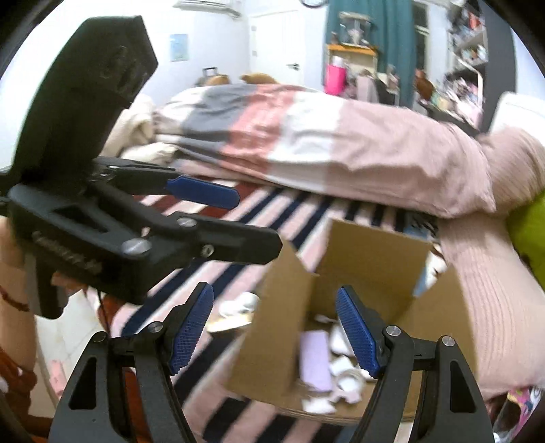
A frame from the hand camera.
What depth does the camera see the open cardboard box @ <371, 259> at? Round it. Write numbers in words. Eight inches
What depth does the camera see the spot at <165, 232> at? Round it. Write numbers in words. Three inches
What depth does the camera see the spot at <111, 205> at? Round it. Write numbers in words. Three inches
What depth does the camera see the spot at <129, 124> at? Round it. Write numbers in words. Twenty-two inches
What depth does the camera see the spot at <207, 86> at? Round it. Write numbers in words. Twenty-six inches
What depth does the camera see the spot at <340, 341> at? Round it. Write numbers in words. Ten inches
